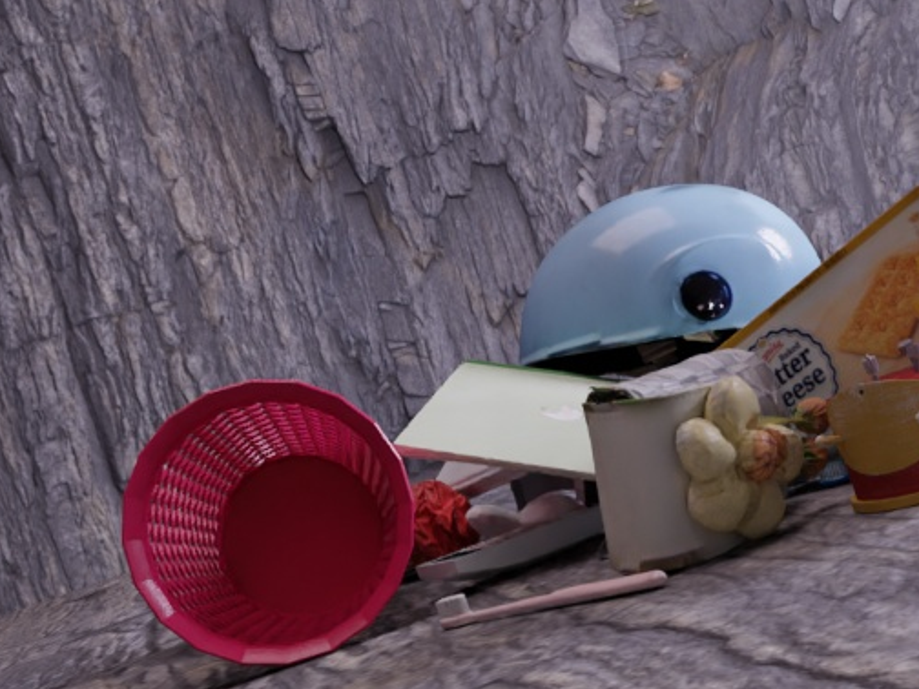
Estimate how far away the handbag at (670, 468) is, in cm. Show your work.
Opposite edges: (598, 506), (802, 446)
Physical size across the line of sight ≈ 12.6 cm
Apparent size = √((802 − 598)² + (506 − 446)²) = 213 px
Focal length ≈ 1670 px
Distance = focal length × physical size ÷ apparent size = 1670 × 12.6 ÷ 213 = 98.8 cm
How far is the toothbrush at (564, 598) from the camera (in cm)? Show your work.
Opposite edges: (437, 615), (665, 572)
Physical size across the line of sight ≈ 13.2 cm
Apparent size = √((665 − 437)² + (615 − 572)²) = 232 px
Distance = focal length × physical size ÷ apparent size = 1670 × 13.2 ÷ 232 = 95.0 cm
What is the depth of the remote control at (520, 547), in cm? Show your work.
Opposite edges: (419, 578), (602, 516)
Physical size across the line of sight ≈ 13.7 cm
Apparent size = √((602 − 419)² + (578 − 516)²) = 193 px
Distance = focal length × physical size ÷ apparent size = 1670 × 13.7 ÷ 193 = 118.5 cm
